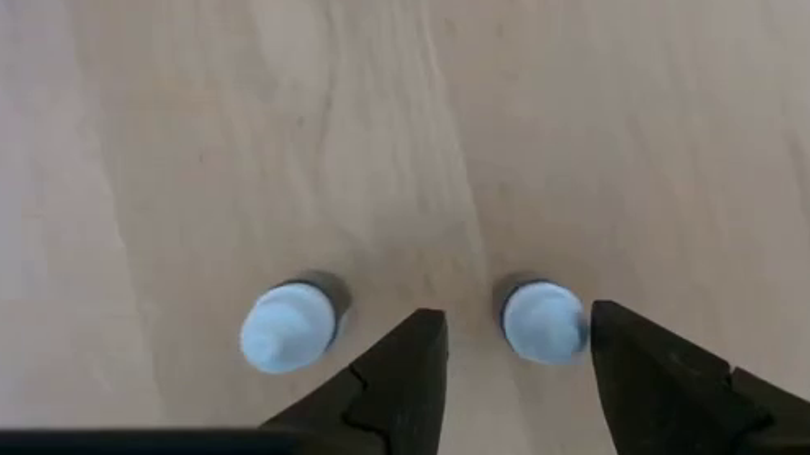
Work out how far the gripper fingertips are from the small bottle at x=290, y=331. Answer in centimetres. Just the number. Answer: 4.6
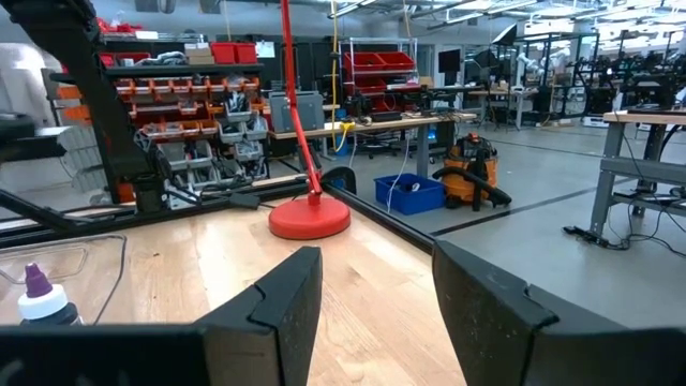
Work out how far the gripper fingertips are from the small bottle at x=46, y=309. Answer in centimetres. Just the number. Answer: 29.0
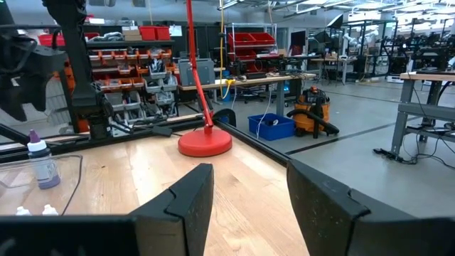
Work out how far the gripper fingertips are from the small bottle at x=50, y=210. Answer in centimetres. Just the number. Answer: 36.4
